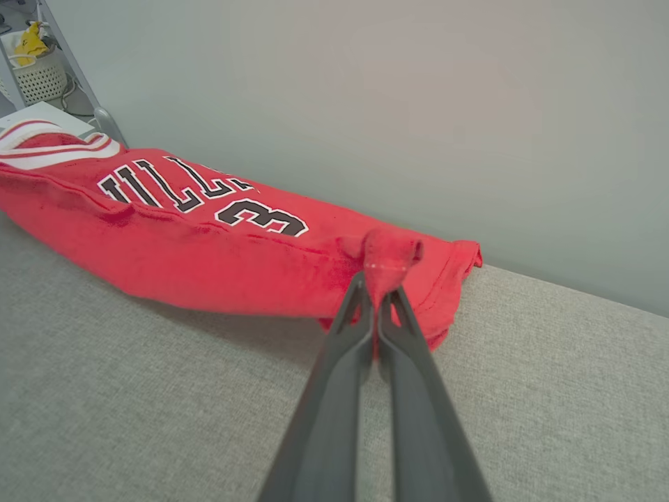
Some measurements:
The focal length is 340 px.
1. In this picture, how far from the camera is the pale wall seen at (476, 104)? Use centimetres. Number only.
34.5
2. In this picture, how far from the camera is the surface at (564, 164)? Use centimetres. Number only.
34.3
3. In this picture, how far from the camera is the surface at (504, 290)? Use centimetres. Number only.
25.8
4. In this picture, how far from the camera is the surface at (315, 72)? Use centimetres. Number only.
40.7
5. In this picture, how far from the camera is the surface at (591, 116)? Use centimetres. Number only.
30.1
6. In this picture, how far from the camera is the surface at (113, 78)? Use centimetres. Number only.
60.4
